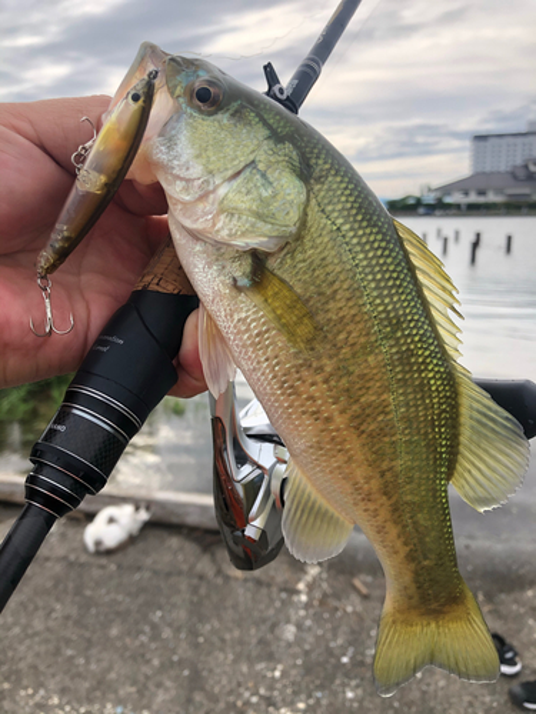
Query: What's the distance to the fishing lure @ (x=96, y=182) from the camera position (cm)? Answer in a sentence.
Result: Looking through the camera, the fishing lure @ (x=96, y=182) is about 23.0cm away.
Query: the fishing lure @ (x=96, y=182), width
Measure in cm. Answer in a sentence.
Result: Side to side, the width of the fishing lure @ (x=96, y=182) is about 1.6cm.
